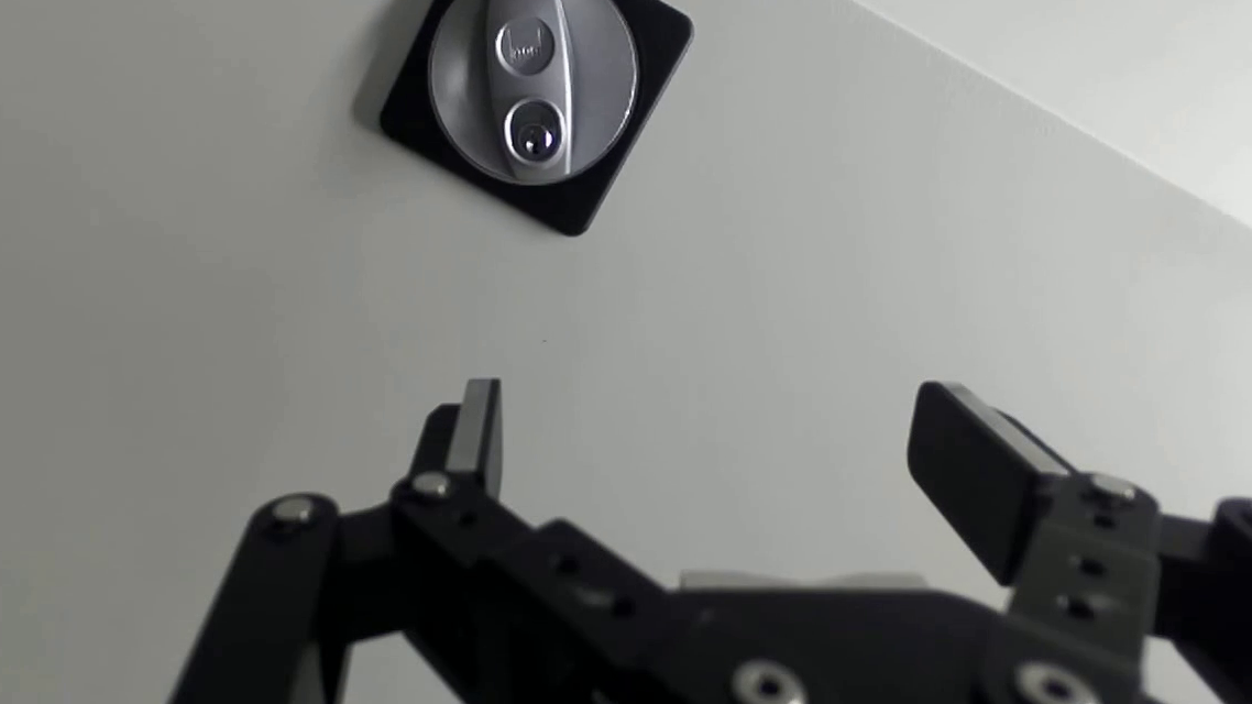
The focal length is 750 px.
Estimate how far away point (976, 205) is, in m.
0.295
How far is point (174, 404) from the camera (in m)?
0.326
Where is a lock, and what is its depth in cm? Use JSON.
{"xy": [534, 56], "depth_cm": 28.1}
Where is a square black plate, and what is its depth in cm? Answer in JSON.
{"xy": [578, 194], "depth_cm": 30.0}
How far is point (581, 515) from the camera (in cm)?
32.7
